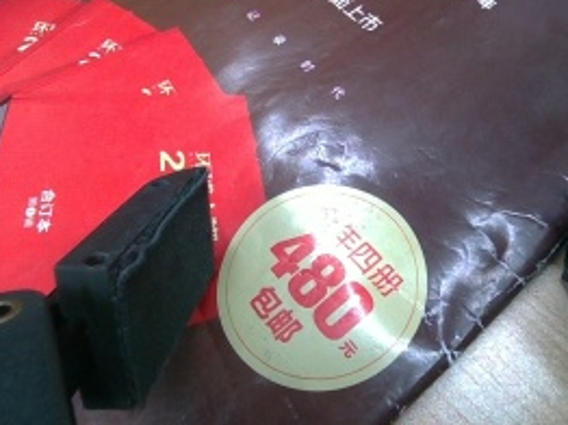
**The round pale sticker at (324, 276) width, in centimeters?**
4.2 centimeters

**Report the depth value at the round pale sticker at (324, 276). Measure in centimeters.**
9.6 centimeters

